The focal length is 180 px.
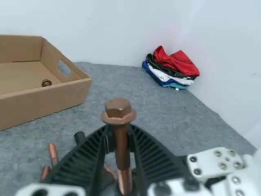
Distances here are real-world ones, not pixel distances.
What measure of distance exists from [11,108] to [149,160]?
0.838 feet

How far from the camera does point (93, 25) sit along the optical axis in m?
0.535

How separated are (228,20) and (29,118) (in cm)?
67.4

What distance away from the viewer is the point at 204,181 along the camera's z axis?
142mm

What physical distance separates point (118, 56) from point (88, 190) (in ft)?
2.013

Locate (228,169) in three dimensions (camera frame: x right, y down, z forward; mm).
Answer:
(73, 53, 135)

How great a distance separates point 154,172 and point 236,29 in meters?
0.686

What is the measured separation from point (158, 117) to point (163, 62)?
0.282 meters

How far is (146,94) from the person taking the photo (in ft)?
1.921

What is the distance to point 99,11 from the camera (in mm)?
521

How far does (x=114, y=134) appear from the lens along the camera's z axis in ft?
0.372

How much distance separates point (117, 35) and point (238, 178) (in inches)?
21.89

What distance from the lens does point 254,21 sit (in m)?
0.577

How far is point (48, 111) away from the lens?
34.1 centimetres

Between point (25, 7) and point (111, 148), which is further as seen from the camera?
point (25, 7)

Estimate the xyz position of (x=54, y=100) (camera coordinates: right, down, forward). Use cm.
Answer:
(-13.6, 0.4, 33.4)

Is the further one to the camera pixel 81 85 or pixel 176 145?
pixel 176 145

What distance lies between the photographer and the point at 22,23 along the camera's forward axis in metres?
0.431

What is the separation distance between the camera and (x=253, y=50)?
588 millimetres

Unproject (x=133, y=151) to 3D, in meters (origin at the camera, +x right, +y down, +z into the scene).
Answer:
(0.002, 0.032, 0.111)

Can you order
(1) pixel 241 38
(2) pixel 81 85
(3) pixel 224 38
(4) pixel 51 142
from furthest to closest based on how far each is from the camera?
(3) pixel 224 38 → (1) pixel 241 38 → (2) pixel 81 85 → (4) pixel 51 142

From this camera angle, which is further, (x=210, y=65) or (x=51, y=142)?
(x=210, y=65)

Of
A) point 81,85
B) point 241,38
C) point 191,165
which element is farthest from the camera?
point 241,38
